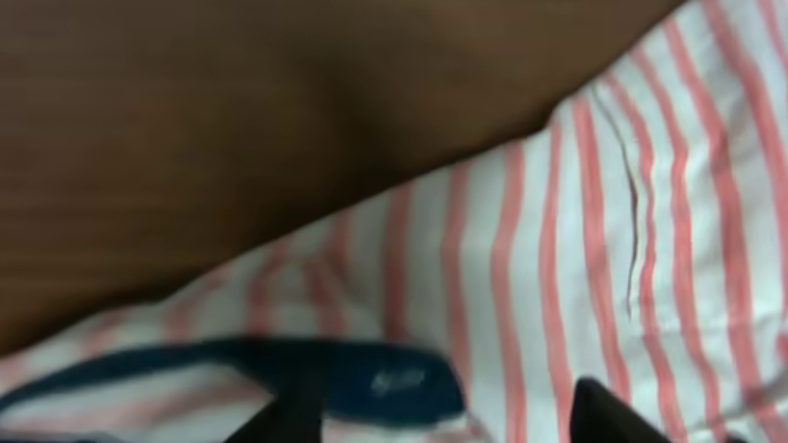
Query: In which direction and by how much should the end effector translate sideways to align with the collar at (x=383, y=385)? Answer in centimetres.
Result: left by 1.6
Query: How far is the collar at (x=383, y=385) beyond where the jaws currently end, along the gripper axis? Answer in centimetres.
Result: 6.0
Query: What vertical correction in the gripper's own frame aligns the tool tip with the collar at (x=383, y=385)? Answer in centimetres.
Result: down by 5.2
